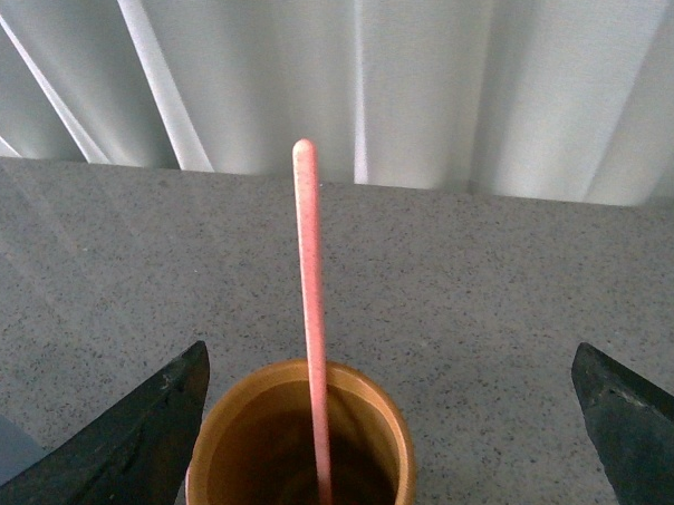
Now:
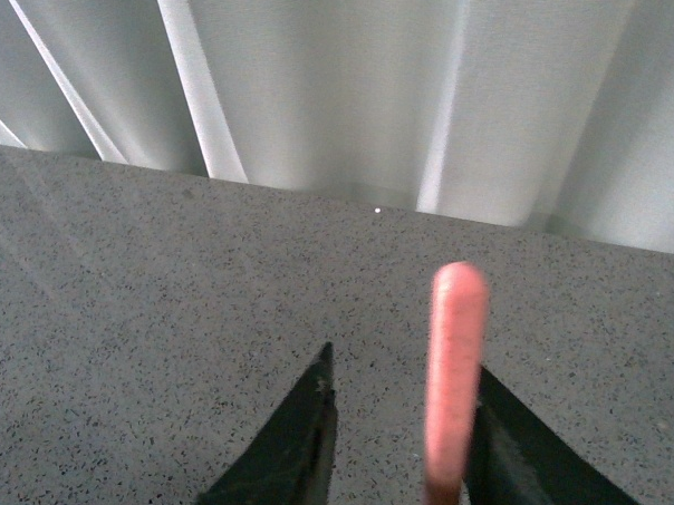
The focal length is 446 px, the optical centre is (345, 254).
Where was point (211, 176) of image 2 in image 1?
[182, 168]
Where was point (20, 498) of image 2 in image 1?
[47, 410]
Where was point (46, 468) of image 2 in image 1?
[64, 389]
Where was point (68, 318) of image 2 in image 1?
[71, 284]
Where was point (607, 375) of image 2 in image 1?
[495, 289]
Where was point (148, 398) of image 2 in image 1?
[140, 335]
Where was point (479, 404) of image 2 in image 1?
on the gripper
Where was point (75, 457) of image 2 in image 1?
[86, 379]
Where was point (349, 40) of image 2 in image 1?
[283, 48]
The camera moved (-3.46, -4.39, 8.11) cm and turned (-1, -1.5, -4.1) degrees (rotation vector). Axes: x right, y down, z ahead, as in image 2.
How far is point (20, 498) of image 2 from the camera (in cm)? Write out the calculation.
Match in image 1: (47, 410)
Lens distortion: small
Corrected for the turn = (47, 410) rotated by (1, 1.5, 4.1) degrees = (55, 378)
Parallax in y = 378 − 498 = -120 px
Pixels from centre = 378 − 254 = 124 px
Depth = (focal length × move down − pixels from centre × move ahead) ÷ parallax = (446 × (-4.39) − 124 × 8.11) ÷ (-120) = (-1957.94 − 1005.64) ÷ (-120) = -2963.58 ÷ (-120) = 24.7 cm
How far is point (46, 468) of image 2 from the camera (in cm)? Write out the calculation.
Match in image 1: (64, 389)
Lens distortion: small
Corrected for the turn = (64, 389) rotated by (1, 1.5, 4.1) degrees = (73, 359)
Parallax in y = 359 − 468 = -109 px
Pixels from centre = 359 − 254 = 105 px
Depth = (focal length × move down − pixels from centre × move ahead) ÷ parallax = (446 × (-4.39) − 105 × 8.11) ÷ (-109) = (-1957.94 − 851.55) ÷ (-109) = -2809.49 ÷ (-109) = 25.8 cm
